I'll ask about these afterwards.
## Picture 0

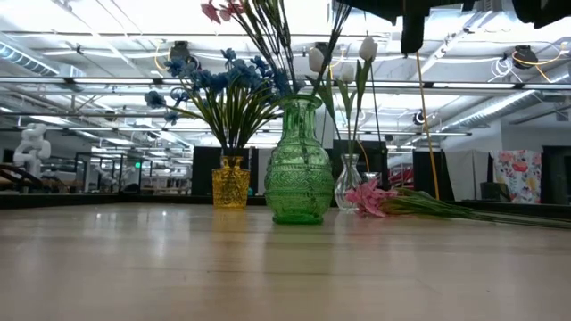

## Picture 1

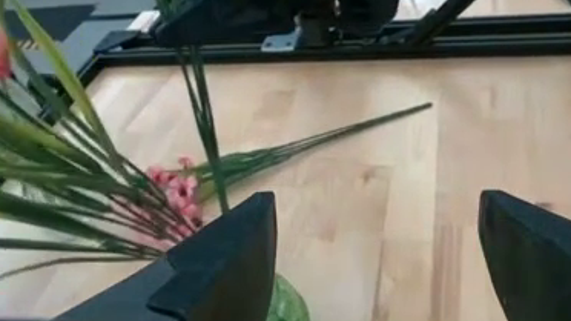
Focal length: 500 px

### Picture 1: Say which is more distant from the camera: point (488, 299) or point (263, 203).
point (488, 299)

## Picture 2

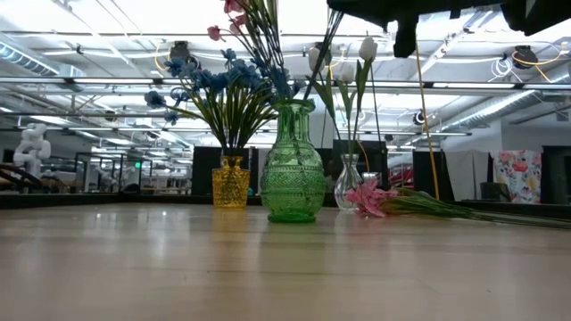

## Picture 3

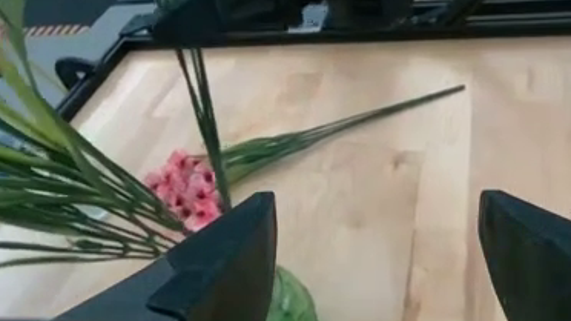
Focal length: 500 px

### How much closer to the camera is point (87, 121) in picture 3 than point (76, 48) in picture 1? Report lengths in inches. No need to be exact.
87 in

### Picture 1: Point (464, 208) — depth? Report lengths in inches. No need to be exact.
19 in

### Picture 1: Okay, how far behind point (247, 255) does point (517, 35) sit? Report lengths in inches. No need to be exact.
22 in

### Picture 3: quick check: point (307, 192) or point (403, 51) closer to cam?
point (307, 192)

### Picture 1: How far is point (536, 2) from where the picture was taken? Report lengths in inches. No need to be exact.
28 in

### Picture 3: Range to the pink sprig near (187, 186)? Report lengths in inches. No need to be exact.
21 in

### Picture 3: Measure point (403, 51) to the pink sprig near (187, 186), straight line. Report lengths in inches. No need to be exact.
13 in

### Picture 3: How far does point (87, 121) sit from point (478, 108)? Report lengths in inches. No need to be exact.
20 in

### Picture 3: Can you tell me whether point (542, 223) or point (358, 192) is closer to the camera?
point (542, 223)

